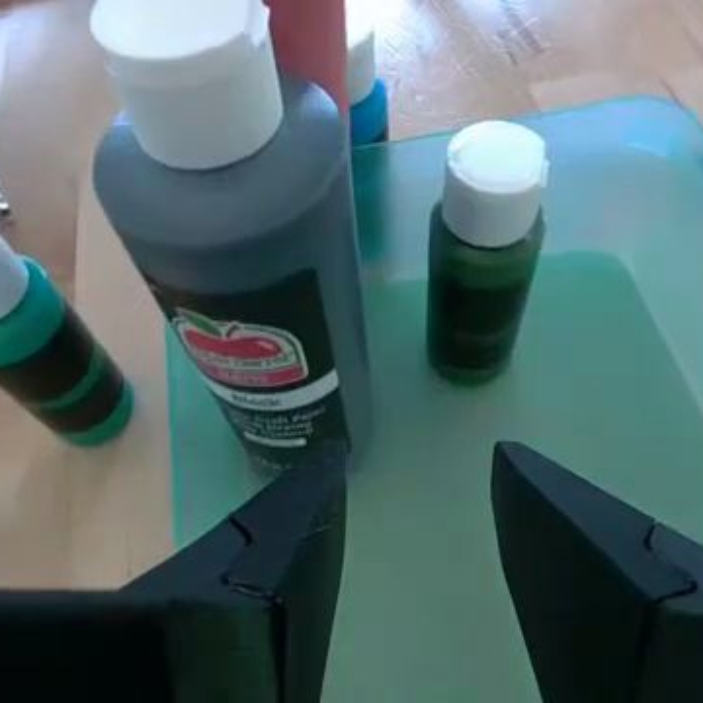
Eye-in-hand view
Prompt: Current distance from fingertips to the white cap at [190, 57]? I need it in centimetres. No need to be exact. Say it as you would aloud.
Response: seven centimetres

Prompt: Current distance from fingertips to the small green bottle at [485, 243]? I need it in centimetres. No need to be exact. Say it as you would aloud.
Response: nine centimetres

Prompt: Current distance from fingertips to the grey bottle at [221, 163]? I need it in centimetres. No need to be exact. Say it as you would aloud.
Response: six centimetres

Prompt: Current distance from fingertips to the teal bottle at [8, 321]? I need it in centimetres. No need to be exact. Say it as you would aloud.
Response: thirteen centimetres

